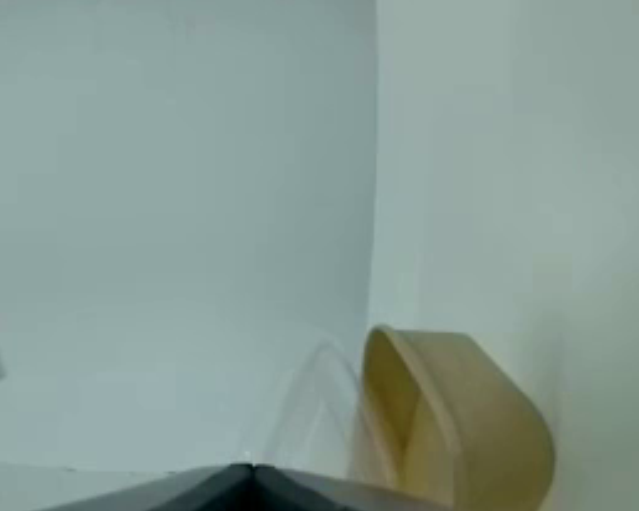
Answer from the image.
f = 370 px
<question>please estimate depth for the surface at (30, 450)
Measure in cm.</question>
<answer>roughly 36.4 centimeters</answer>
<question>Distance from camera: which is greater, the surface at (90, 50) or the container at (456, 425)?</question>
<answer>the surface at (90, 50)</answer>
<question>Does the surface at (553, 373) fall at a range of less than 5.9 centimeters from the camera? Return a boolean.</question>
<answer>false</answer>
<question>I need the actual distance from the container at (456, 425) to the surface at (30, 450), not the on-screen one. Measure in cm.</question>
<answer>roughly 52.9 centimeters</answer>
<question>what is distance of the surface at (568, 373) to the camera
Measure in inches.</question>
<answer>roughly 4.8 inches</answer>
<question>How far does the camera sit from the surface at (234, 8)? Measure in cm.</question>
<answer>roughly 40.5 centimeters</answer>
